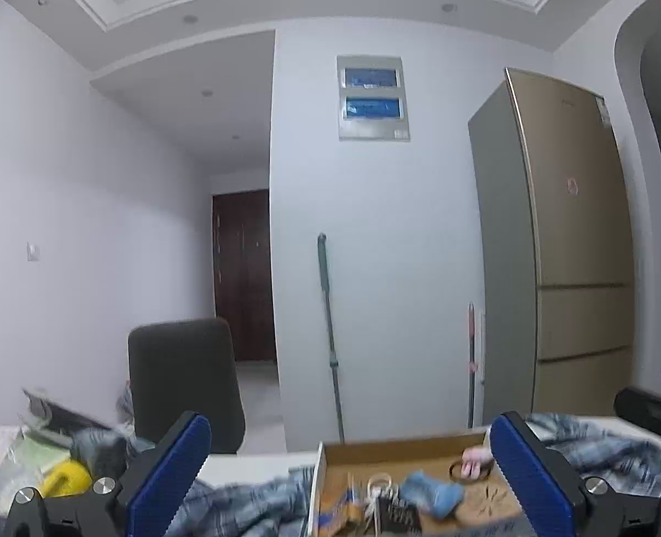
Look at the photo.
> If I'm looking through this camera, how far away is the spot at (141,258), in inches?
96.4
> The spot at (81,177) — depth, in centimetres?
163.7
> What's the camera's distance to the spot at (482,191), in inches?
54.7
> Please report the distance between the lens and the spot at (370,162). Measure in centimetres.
147.7
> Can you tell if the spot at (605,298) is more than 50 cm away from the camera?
Yes.
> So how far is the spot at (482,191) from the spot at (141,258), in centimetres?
246.7
